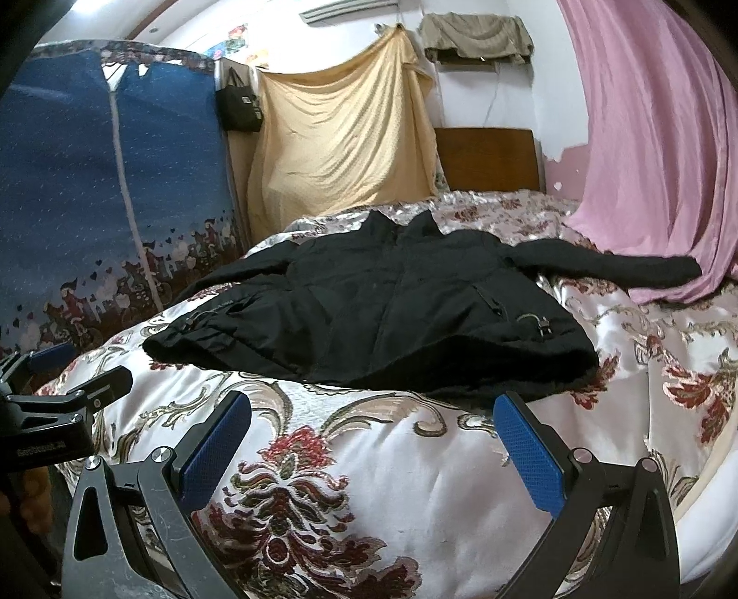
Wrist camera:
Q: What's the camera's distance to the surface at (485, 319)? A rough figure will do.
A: 27 cm
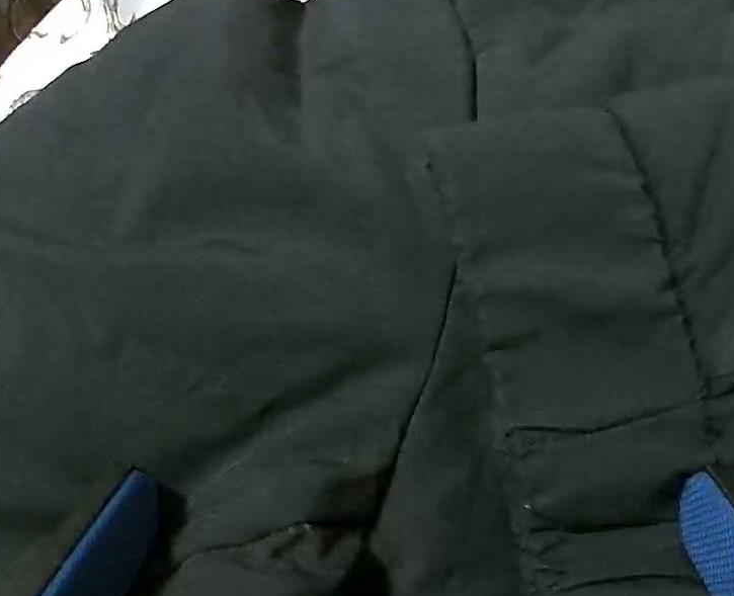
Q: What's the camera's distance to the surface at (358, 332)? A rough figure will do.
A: 11 cm
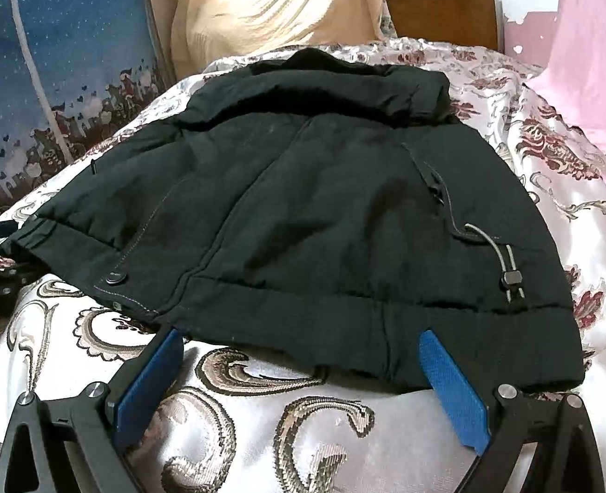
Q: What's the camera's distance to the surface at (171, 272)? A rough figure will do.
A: 16 cm
